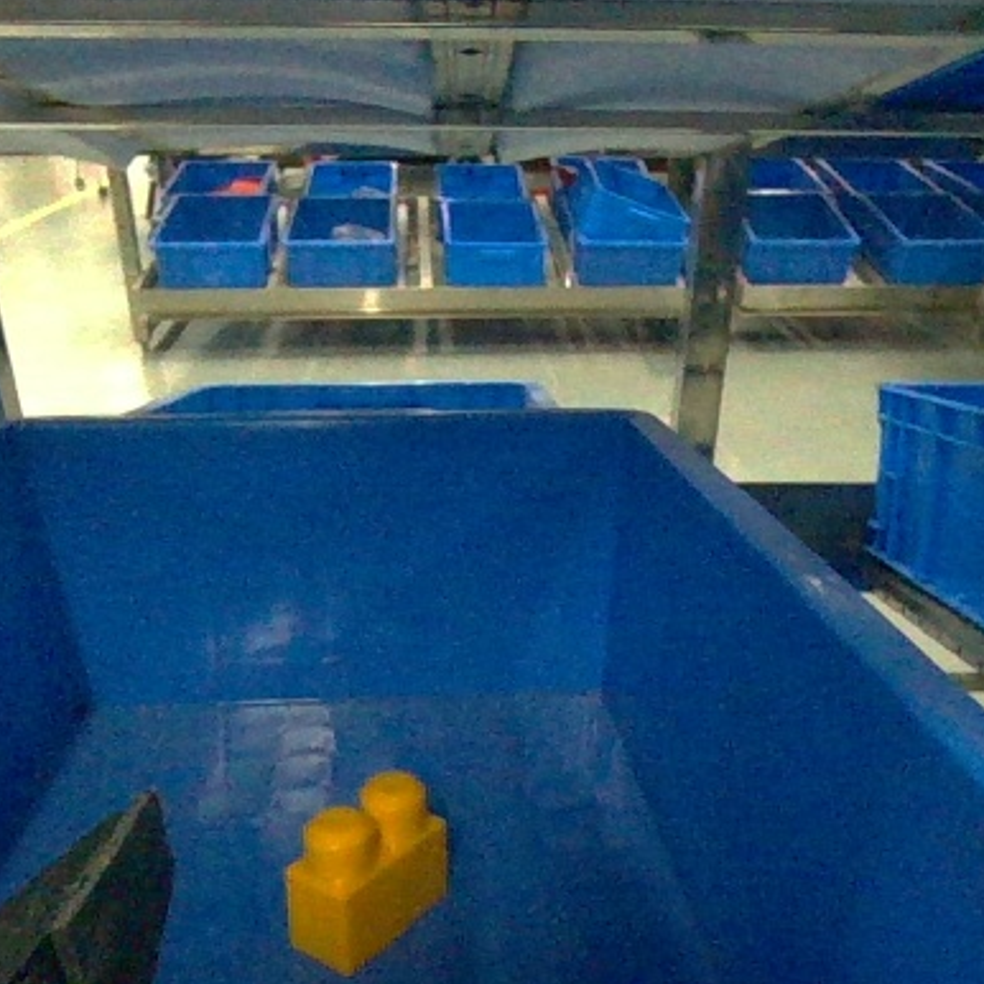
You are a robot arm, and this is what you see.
1. Determine whether the yellow block seen at (x=365, y=870) is wider than 4.3 cm.
yes
2. Report the depth value at the yellow block seen at (x=365, y=870). Answer in cm.
39
